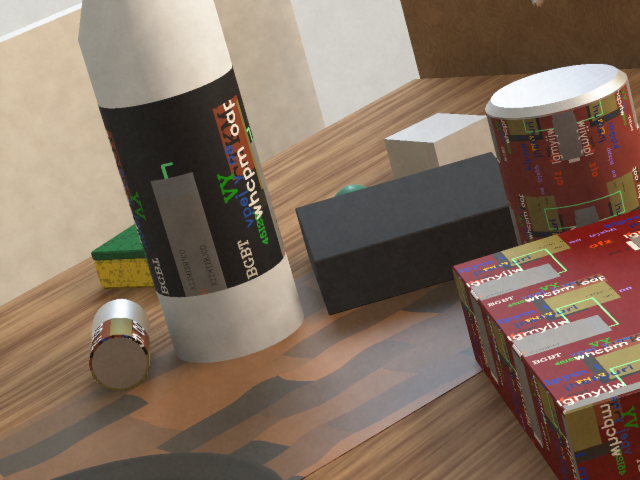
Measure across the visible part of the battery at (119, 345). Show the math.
Actual span ≈ 3.2 cm
Endpoints: (91, 345), (149, 345)
Span in the image = 149 − 91 = 58 px
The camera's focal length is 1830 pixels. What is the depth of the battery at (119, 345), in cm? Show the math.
Depth = focal length × actual span ÷ span in the image = 1830 × 3.2 ÷ 58 = 101.0 cm
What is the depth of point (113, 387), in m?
1.000
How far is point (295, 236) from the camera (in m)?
1.187
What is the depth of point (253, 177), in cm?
99.4
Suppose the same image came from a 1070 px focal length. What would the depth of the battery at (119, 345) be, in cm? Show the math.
Depth = focal length × actual span ÷ span in the image = 1070 × 3.2 ÷ 58 = 59.0 cm
